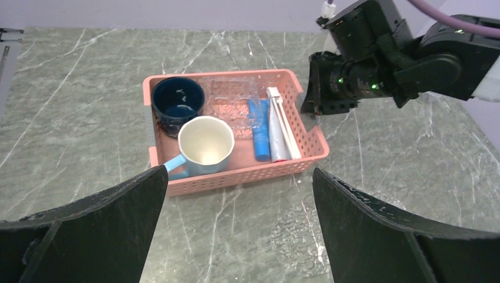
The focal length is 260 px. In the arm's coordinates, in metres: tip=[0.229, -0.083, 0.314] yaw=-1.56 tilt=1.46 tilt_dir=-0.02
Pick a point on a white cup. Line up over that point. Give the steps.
White cup: at (205, 138)
Going straight down, the gripper lands at: (203, 255)
Gap right in the picture ≈ -0.018 m
Gap up in the picture ≈ 0.152 m
Picture right, in the arm's axes = (cos(yaw), sin(yaw)) = (cos(-1.56), sin(-1.56)) = (0.011, -1.000)
Picture up, in the arm's axes = (-sin(yaw), cos(yaw)) = (1.000, 0.011)
Move = gap right * picture right + gap up * picture up = -0.018 * (0.011, -1.000) + 0.152 * (1.000, 0.011) = (0.152, 0.020) m
Target = tip + move = (0.229, -0.083) + (0.152, 0.020) = (0.381, -0.063) m
Distance to move = sqrt(0.152^2 + 0.020^2) = 0.153 m
Lined up already (within 0.02 m)? 0.153 >= 0.02, so no
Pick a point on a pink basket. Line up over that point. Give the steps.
Pink basket: at (247, 170)
Going straight down, the gripper lands at: (203, 255)
Gap right in the picture ≈ 0.051 m
Gap up in the picture ≈ 0.112 m
Picture right, in the arm's axes = (cos(yaw), sin(yaw)) = (cos(-1.56), sin(-1.56)) = (0.011, -1.000)
Picture up, in the arm's axes = (-sin(yaw), cos(yaw)) = (1.000, 0.011)
Move = gap right * picture right + gap up * picture up = 0.051 * (0.011, -1.000) + 0.112 * (1.000, 0.011) = (0.113, -0.050) m
Target = tip + move = (0.229, -0.083) + (0.113, -0.050) = (0.342, -0.133) m
Distance to move = sqrt(0.113^2 + (-0.050)^2) = 0.124 m
Lined up already (within 0.02 m)? 0.124 >= 0.02, so no
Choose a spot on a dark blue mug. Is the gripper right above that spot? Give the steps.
Dark blue mug: at (177, 91)
Going straight down, the gripper lands at: (203, 255)
Gap right in the picture ≈ -0.077 m
Gap up in the picture ≈ 0.255 m
Picture right, in the arm's axes = (cos(yaw), sin(yaw)) = (cos(-1.56), sin(-1.56)) = (0.011, -1.000)
Picture up, in the arm's axes = (-sin(yaw), cos(yaw)) = (1.000, 0.011)
Move = gap right * picture right + gap up * picture up = -0.077 * (0.011, -1.000) + 0.255 * (1.000, 0.011) = (0.254, 0.080) m
Target = tip + move = (0.229, -0.083) + (0.254, 0.080) = (0.483, -0.003) m
Distance to move = sqrt(0.254^2 + 0.080^2) = 0.266 m
Lined up (within 0.02 m)? 0.266 >= 0.02, so no
